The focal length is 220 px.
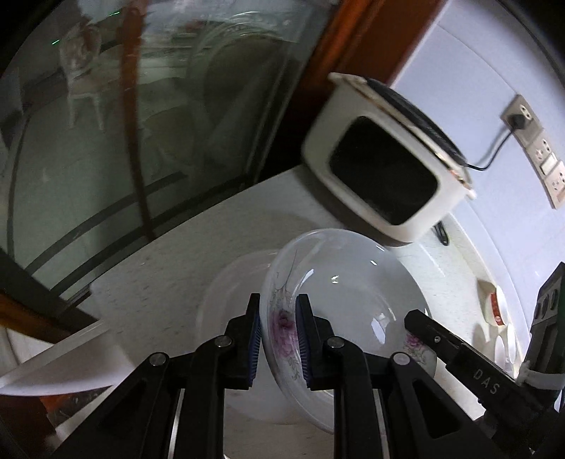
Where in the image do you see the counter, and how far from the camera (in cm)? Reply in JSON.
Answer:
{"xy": [170, 282], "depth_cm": 18.6}

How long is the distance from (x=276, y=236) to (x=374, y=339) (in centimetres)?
15.7

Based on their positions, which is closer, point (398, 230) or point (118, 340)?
point (118, 340)

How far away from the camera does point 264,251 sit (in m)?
0.23

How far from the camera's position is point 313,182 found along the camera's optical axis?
0.33m

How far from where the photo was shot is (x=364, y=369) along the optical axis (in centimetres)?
6.0

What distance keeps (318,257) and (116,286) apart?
0.19 metres

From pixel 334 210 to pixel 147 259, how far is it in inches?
10.17

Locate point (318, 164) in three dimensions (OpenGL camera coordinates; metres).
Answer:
(0.049, 0.098, -0.260)

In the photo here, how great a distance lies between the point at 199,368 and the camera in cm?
6.1

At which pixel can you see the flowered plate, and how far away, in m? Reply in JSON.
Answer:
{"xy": [348, 282], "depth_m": 0.180}

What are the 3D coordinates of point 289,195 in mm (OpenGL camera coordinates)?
(13, 64, -299)

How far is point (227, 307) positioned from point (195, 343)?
4.7 centimetres

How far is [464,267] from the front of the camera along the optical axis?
1.327 ft

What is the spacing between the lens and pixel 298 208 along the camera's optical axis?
0.29m

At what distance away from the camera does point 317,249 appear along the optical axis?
16.2 centimetres

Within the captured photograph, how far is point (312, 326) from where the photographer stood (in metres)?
0.09

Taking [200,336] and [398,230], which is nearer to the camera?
[200,336]

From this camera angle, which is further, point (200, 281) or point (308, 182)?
point (308, 182)
